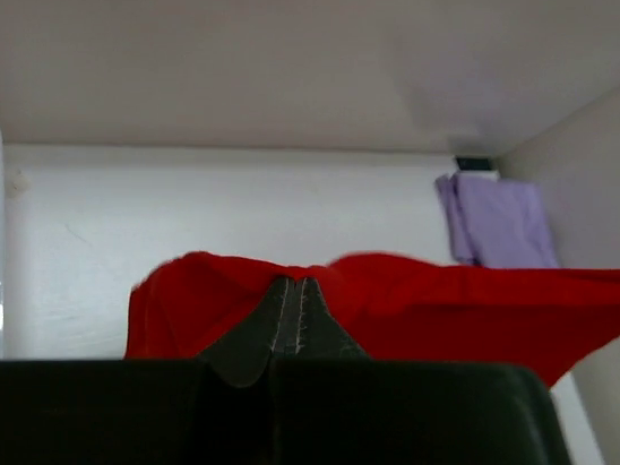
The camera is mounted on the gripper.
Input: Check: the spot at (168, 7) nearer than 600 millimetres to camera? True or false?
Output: true
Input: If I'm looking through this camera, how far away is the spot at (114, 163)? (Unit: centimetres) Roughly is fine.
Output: Close to 54 centimetres.
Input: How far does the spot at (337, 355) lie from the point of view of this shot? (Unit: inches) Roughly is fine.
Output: It's about 3 inches away.
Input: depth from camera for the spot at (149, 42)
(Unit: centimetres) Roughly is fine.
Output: Approximately 41 centimetres.
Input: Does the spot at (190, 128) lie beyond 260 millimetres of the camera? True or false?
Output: true
